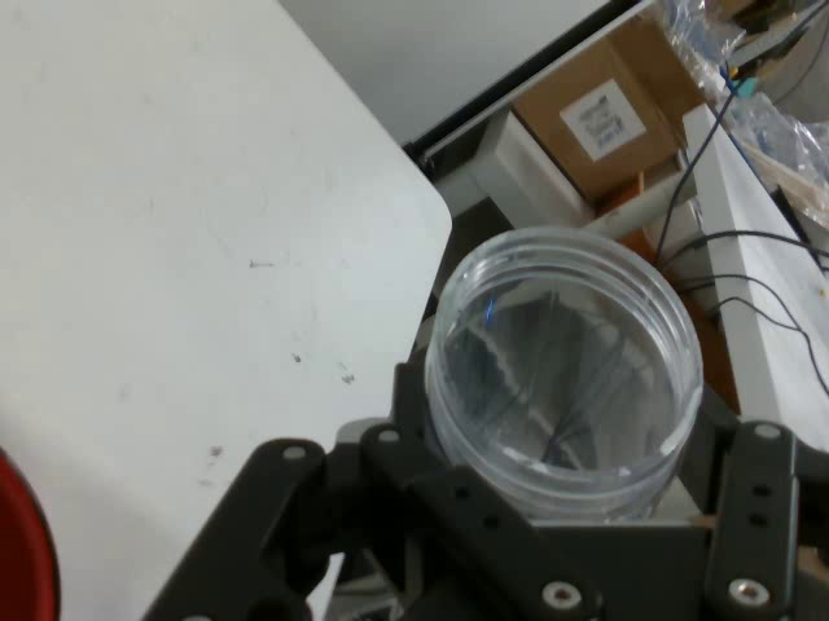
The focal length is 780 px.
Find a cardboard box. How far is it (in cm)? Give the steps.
Location: (609, 111)
Edges: (551, 154), (682, 65)
Apparent size = sqrt((682 - 551)**2 + (154 - 65)**2) = 158 px
True size ~ 23.5 cm
Depth = focal length * true size / apparent size = 780 * 23.5 / 158 = 116.0 cm
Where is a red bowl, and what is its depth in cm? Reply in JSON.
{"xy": [20, 544], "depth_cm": 29.5}
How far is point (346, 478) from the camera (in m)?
0.147
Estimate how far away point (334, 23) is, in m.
1.064
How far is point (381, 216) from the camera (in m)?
0.672
